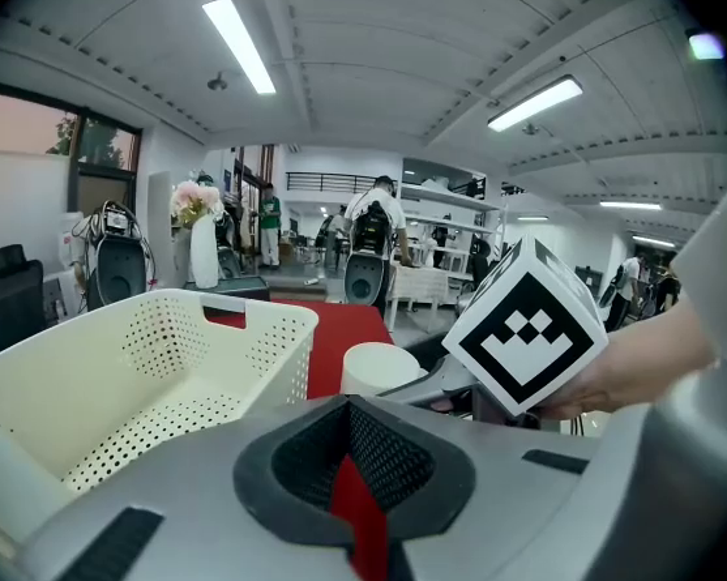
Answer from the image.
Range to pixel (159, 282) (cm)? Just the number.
176.7
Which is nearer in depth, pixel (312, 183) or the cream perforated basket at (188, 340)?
cream perforated basket at (188, 340)
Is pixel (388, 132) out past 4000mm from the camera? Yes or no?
No.
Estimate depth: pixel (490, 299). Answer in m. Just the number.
0.094
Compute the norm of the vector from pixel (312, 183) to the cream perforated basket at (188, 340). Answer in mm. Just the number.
5979
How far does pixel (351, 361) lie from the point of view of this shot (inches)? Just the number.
7.8
